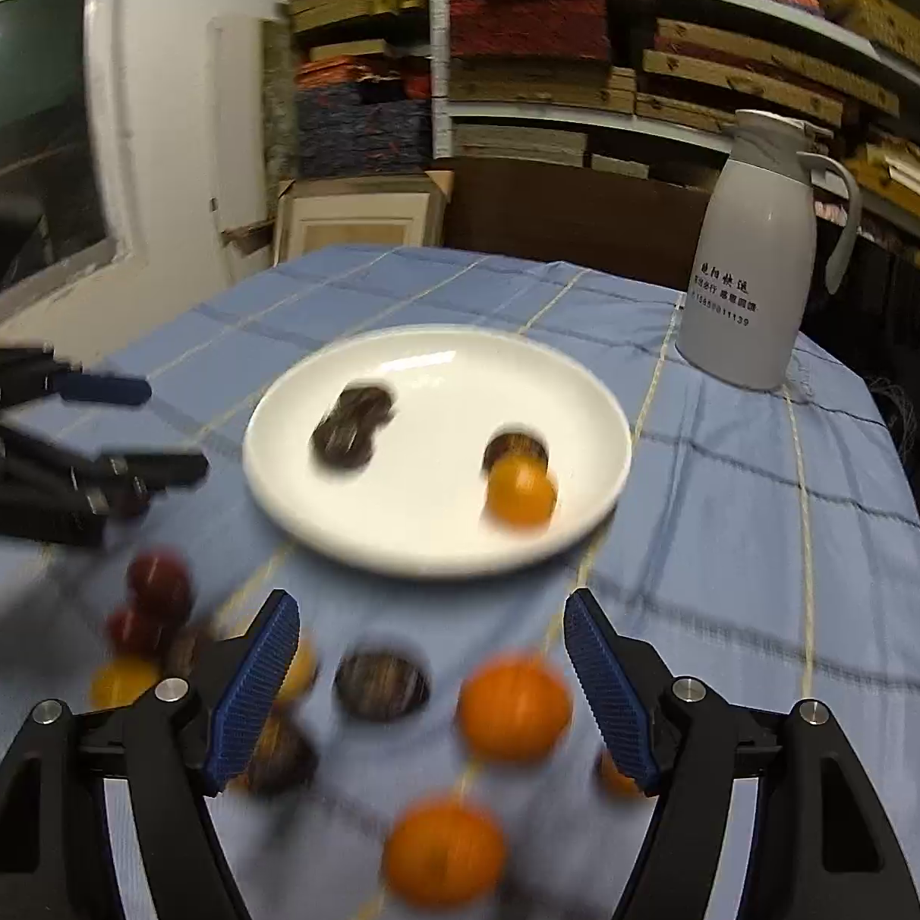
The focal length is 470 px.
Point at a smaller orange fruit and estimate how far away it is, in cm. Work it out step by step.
Pixel: (521, 495)
Edge pixels: (517, 526), (526, 456)
Span in pixels = √((526 - 517)² + (526 - 456)²) = 71 px
Real span ≈ 3.9 cm
Distance = focal length · real span / span in pixels = 470 · 3.9 / 71 = 25.8 cm
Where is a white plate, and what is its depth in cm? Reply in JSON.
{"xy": [411, 511], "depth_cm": 28.0}
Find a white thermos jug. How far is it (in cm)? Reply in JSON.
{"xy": [753, 265], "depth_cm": 33.9}
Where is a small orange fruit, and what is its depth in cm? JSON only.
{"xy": [445, 851], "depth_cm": 12.0}
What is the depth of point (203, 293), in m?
1.362
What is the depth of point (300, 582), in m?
0.247
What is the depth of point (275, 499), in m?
0.250
